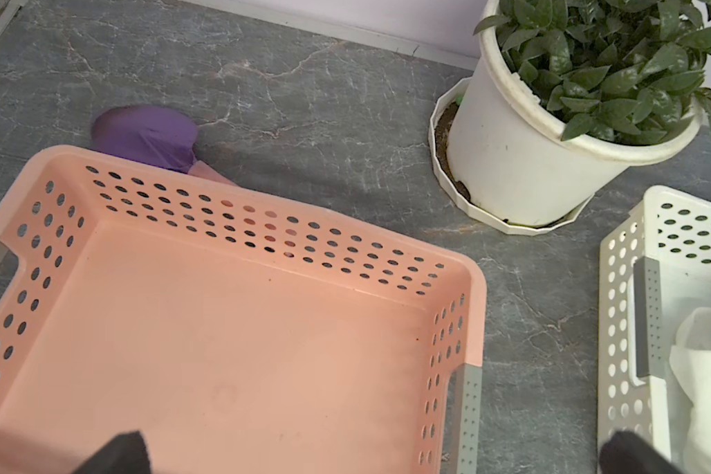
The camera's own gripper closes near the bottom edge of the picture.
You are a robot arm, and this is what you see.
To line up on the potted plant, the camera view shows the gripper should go up.
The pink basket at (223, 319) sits 27.1 cm from the gripper's fingertips.
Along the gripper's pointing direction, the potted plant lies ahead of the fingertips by 26.9 cm.
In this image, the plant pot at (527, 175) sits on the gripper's right.
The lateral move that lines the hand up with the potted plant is 16.1 cm to the right.
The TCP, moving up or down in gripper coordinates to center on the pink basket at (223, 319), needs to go 14.3 cm down.
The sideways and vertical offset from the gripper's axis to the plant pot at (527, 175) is 12.4 cm to the right and 5.9 cm down.
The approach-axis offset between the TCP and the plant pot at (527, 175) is 26.2 cm.
